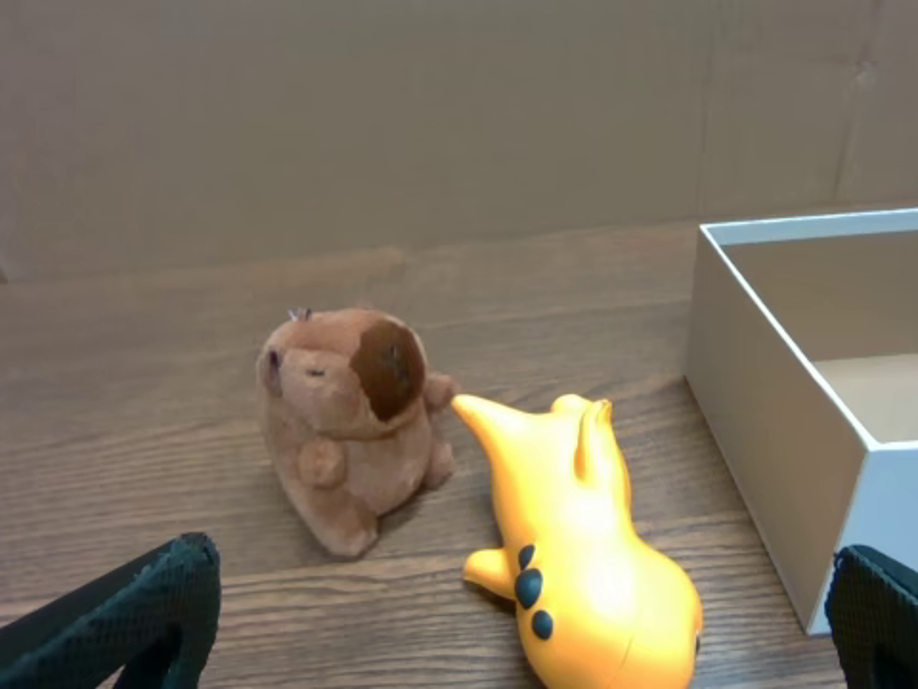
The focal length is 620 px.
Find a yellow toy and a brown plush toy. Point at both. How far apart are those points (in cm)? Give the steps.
Yellow toy: pixel (607, 596), depth ~ 20.0 cm
Brown plush toy: pixel (356, 395), depth ~ 25.8 cm
Difference across the image ~ 11.4 cm
Depth difference = 25.8 - 20.0 = 5.8 cm
Total distance = sqrt(difference across the image**2 + depth difference**2) = sqrt(11.4**2 + 5.8**2) = 12.8 cm
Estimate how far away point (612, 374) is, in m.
0.410
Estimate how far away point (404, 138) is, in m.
0.547
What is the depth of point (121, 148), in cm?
52.6
